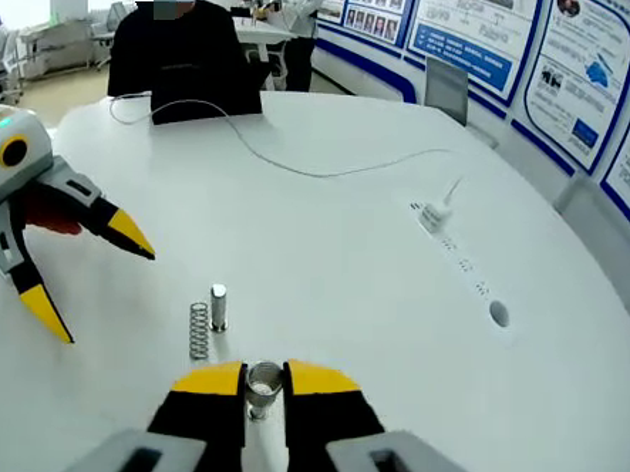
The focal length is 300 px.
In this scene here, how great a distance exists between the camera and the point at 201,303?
251 millimetres

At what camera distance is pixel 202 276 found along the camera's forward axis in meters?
0.279

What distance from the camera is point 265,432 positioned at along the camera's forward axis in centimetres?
19.2

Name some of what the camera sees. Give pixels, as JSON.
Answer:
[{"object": "spring", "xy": [263, 385]}]

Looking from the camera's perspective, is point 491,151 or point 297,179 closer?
point 297,179

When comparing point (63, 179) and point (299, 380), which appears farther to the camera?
point (63, 179)

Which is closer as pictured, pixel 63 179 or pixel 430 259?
pixel 63 179

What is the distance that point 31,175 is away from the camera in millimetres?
155

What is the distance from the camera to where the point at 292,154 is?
19.17 inches

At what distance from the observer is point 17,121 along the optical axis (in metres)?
0.115

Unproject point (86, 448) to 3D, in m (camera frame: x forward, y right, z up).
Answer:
(0.132, -0.160, -0.167)

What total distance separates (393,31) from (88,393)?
323.5 cm

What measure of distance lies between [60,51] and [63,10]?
650mm

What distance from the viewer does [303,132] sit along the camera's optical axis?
55.7cm

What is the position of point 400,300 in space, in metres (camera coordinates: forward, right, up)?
(0.319, 0.096, -0.071)

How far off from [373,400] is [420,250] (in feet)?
0.705

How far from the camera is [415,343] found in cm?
28.3

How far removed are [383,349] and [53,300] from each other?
32.6 centimetres
